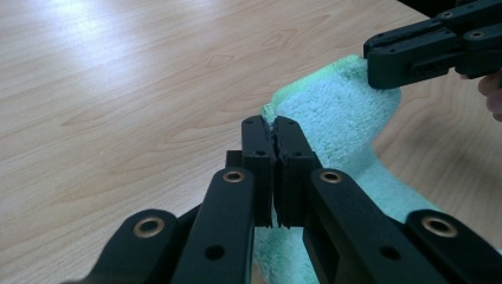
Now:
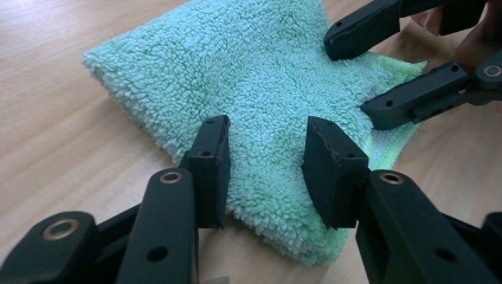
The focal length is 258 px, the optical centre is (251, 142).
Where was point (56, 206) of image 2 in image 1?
out of view
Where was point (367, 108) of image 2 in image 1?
moved
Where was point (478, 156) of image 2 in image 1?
out of view
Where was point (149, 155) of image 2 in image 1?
out of view
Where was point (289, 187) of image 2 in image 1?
out of view
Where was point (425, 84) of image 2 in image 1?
moved
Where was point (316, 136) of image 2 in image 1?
on the gripper
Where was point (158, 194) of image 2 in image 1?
on the gripper
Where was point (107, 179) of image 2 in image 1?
out of view
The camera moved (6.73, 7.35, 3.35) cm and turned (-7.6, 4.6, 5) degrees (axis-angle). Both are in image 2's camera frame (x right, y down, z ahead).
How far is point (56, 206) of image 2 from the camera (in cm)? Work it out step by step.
Match in image 1: out of view, so can't triangulate
Depth ~ 9.5 cm
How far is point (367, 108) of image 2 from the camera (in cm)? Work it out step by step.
Match in image 1: it moved, so can't triangulate
Depth ~ 11.2 cm
